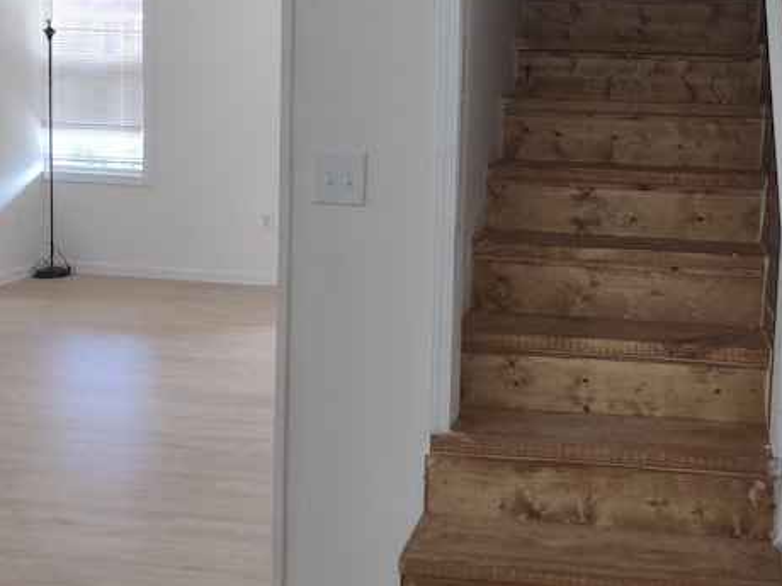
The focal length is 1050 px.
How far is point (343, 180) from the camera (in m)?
2.36
